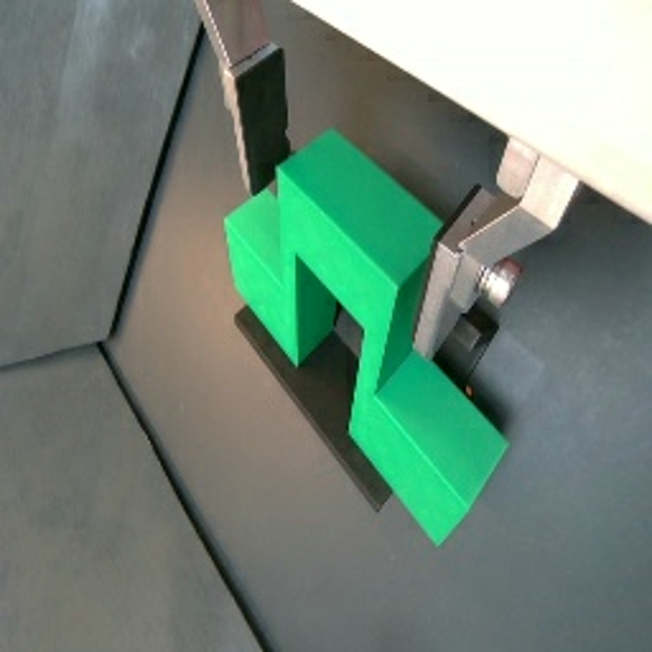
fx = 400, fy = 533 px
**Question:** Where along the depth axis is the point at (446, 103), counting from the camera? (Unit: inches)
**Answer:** 8.2 inches

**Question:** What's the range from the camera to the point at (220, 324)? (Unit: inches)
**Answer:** 12.0 inches

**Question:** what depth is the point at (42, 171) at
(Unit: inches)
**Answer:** 12.6 inches

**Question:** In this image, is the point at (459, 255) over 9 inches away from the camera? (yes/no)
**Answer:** no

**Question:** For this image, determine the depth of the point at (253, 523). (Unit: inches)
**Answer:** 11.6 inches

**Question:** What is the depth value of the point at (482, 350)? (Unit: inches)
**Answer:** 7.7 inches

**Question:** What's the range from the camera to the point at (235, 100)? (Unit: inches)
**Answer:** 5.4 inches

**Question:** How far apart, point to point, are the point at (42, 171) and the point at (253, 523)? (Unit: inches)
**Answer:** 10.7 inches

